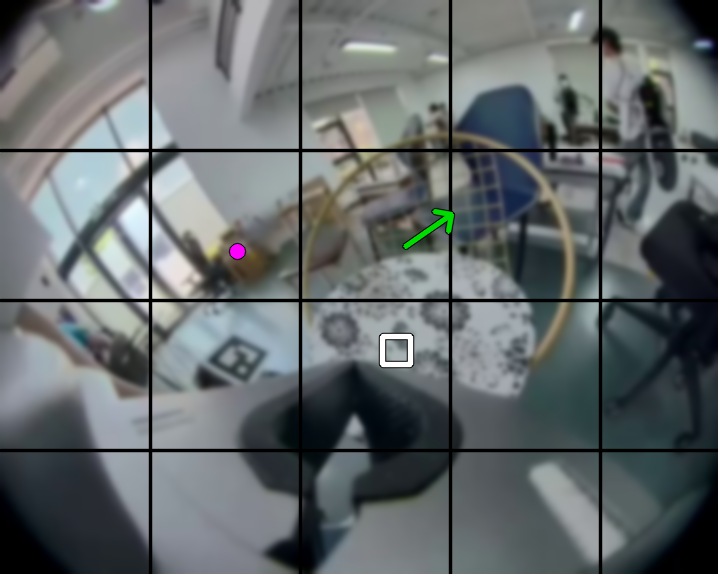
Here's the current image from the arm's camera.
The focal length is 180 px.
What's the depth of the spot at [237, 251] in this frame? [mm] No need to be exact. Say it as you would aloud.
two thousand two hundred seventy-six millimetres
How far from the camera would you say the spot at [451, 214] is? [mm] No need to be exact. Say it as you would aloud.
six hundred forty-eight millimetres
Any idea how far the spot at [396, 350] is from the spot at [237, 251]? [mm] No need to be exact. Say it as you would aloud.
two thousand seven hundred eleven millimetres
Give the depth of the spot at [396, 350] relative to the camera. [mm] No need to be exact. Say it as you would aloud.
three hundred twenty-eight millimetres
